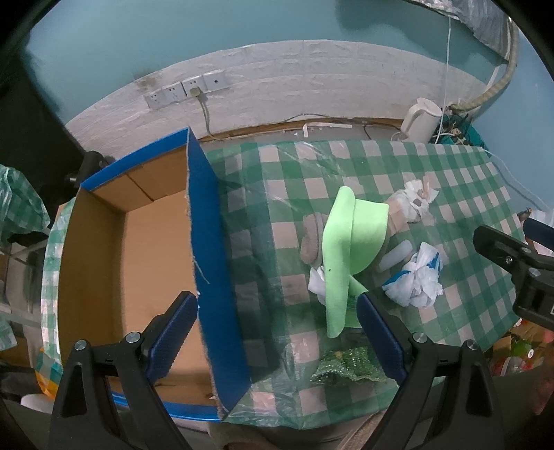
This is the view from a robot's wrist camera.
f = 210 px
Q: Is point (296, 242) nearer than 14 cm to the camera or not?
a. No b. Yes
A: a
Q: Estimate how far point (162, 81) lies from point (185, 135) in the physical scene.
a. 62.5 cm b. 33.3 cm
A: a
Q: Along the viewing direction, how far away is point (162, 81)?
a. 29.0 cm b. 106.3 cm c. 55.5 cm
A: c
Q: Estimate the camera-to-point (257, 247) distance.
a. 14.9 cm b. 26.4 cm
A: b
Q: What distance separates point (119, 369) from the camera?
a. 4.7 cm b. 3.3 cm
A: a
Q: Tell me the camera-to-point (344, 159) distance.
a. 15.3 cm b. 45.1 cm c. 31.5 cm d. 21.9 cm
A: c
